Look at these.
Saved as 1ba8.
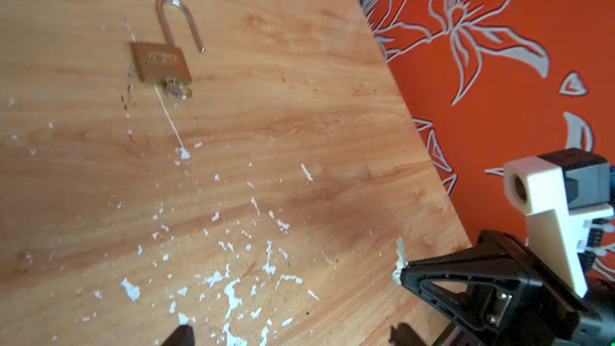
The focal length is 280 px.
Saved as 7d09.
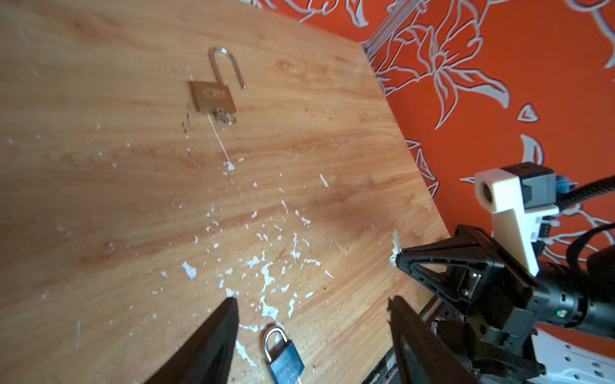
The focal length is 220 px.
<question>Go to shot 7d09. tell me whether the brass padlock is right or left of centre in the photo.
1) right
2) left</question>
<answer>2) left</answer>
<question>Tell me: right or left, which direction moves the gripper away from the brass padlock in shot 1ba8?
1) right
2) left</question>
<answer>1) right</answer>
